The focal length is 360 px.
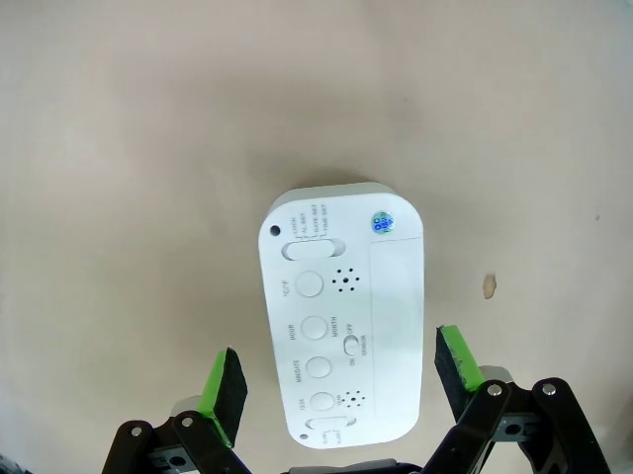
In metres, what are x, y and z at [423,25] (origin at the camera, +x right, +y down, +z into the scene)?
(0.058, -0.118, 0.164)

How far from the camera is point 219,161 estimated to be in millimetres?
183

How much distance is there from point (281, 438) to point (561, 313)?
0.721ft

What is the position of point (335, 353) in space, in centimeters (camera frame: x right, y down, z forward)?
(0.9, 5.1, 15.9)

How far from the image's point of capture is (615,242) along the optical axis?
0.196 metres

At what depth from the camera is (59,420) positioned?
23.4 centimetres

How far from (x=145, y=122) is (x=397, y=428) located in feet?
0.710

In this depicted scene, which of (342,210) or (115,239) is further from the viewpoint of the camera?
(115,239)

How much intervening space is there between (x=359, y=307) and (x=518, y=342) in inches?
5.53

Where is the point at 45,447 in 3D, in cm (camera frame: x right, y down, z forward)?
(-28.2, 21.4, 24.7)

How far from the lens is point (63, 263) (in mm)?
196

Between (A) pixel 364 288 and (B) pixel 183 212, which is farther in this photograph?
(B) pixel 183 212

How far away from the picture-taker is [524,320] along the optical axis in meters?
0.209

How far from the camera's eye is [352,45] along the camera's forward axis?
0.168 m

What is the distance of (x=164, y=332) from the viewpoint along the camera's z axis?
0.208 metres

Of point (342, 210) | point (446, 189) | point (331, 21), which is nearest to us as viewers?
point (342, 210)

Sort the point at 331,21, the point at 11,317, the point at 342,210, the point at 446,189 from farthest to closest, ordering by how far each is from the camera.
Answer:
the point at 11,317 > the point at 446,189 > the point at 331,21 > the point at 342,210

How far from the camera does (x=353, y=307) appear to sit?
0.154m

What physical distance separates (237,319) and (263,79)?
13.6 centimetres

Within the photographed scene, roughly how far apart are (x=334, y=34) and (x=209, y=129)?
8.4 centimetres

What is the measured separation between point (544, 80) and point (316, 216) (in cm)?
16.6

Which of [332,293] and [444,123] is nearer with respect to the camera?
[332,293]

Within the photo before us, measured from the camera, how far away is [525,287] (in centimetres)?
20.3
